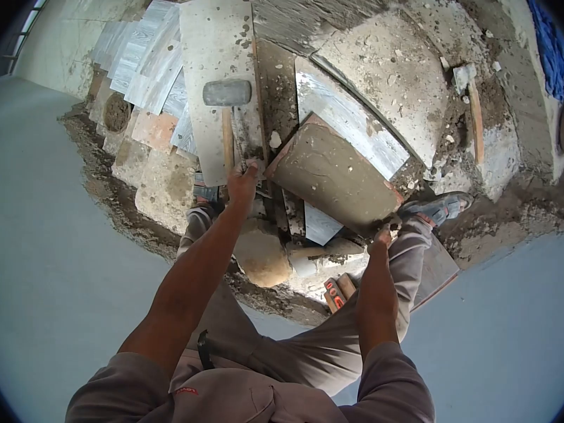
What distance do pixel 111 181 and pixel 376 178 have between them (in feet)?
4.564

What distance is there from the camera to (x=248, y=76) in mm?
487

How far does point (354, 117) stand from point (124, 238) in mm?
1020

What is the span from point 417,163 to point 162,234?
1.137 m

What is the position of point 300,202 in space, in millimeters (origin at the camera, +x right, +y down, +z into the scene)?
(51, -26, 620)

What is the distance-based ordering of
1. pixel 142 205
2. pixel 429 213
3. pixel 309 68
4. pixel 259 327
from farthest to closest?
pixel 142 205 → pixel 259 327 → pixel 429 213 → pixel 309 68

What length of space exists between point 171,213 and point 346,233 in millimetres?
849

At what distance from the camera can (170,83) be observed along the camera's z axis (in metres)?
0.593

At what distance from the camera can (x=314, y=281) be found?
117.8 centimetres

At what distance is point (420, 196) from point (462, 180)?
0.367 metres

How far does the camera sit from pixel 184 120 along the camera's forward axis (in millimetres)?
607

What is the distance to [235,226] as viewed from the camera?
1.294 ft

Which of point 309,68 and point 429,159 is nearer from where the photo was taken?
point 309,68

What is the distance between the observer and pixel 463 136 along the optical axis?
466 mm

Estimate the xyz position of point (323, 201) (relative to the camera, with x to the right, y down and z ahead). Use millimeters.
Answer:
(113, -27, 586)

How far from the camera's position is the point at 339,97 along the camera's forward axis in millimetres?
435

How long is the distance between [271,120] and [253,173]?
13.6 centimetres

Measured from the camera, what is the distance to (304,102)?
444mm

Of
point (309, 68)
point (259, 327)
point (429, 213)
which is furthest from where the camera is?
point (259, 327)

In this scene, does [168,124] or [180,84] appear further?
[168,124]

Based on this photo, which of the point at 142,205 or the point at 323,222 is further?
the point at 142,205

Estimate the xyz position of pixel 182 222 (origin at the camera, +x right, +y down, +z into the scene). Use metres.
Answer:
(-0.512, 0.053, 1.039)

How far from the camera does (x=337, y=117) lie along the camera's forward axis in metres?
0.465
